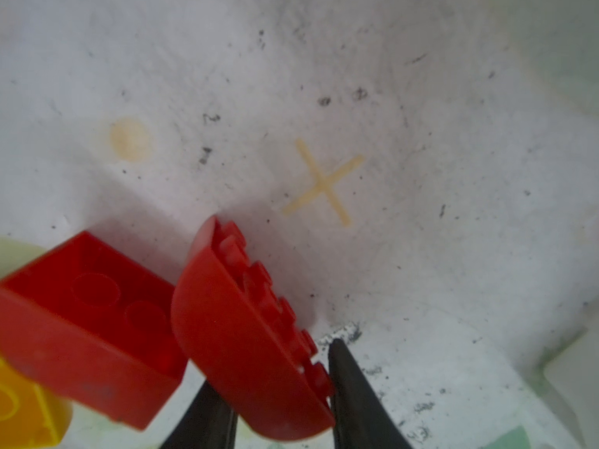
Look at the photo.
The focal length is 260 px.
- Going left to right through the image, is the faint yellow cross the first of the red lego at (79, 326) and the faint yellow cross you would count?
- no
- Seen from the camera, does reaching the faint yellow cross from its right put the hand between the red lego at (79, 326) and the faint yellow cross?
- no
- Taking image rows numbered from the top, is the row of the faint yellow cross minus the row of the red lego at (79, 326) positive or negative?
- negative
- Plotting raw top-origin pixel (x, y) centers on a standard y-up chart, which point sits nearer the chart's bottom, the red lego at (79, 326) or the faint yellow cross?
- the faint yellow cross
